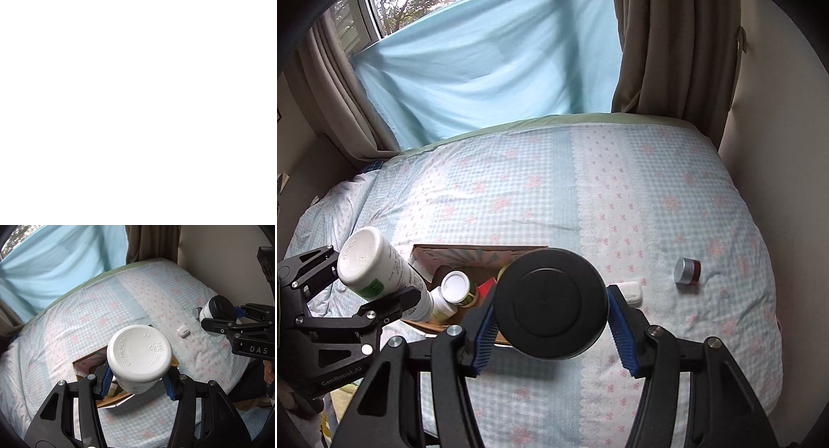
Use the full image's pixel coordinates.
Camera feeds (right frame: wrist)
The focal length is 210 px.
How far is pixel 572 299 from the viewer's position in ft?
0.264

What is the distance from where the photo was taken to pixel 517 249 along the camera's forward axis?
372 millimetres

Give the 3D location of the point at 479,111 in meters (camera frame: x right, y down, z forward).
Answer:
(-0.367, -0.615, 0.870)

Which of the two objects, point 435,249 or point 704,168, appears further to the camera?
point 704,168

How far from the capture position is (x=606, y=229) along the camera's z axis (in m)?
0.460

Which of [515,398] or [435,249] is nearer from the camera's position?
[515,398]

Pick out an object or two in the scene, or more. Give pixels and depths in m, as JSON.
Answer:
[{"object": "black-lidded jar", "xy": [549, 303], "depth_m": 0.081}, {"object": "bed", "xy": [588, 193], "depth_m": 0.513}, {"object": "cardboard box", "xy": [484, 272], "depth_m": 0.449}]

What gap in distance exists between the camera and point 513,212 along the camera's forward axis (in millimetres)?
520

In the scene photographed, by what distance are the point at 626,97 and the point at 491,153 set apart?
0.563 metres

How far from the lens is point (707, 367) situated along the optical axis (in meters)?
0.046

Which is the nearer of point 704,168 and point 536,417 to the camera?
point 536,417

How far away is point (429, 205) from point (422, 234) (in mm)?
110

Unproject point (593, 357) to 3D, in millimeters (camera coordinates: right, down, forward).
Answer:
(74, 225, 337)

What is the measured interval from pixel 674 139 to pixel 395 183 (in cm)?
110.1

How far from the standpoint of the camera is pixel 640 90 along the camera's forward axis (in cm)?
59.9

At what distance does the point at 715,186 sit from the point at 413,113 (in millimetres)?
1415

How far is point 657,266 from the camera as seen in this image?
0.401 m

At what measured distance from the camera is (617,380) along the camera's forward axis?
0.304 m
